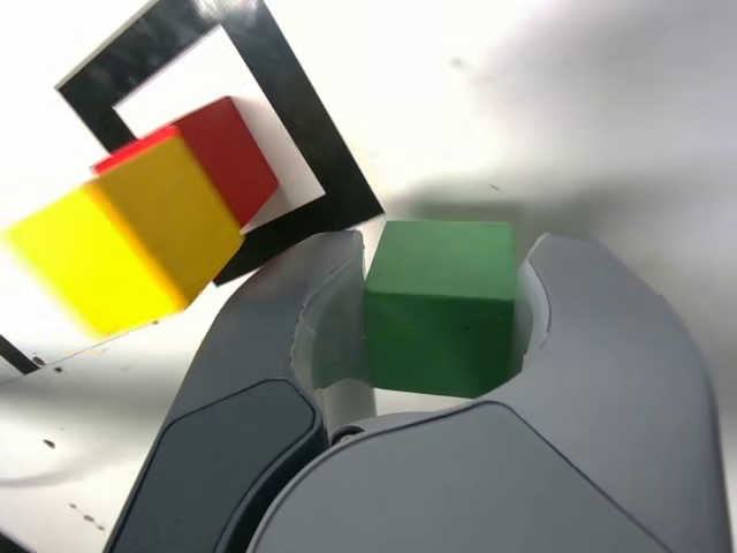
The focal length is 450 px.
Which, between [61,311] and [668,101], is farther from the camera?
[61,311]

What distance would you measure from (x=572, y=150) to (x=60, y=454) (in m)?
0.42

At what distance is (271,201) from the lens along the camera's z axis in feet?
0.63

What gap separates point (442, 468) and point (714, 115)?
6.06 inches

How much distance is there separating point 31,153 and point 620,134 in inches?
9.59

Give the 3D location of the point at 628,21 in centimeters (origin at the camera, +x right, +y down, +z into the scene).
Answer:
(7.9, -7.7, 13.3)

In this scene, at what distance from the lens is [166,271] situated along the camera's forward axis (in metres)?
0.12

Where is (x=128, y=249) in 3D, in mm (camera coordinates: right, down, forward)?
(-60, -7, 114)

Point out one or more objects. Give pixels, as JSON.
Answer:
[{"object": "green cube", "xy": [441, 305]}]

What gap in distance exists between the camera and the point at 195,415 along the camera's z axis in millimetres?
71

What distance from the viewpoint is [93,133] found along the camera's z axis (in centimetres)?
19.0

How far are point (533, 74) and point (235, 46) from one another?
10.4 cm

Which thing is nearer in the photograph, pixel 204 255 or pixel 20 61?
pixel 204 255

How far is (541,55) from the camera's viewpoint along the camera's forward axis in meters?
0.14

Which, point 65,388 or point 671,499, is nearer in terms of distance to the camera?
point 671,499

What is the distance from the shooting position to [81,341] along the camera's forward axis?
27.2 cm

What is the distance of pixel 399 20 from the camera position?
0.476 ft

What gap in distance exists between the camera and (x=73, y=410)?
1.046ft
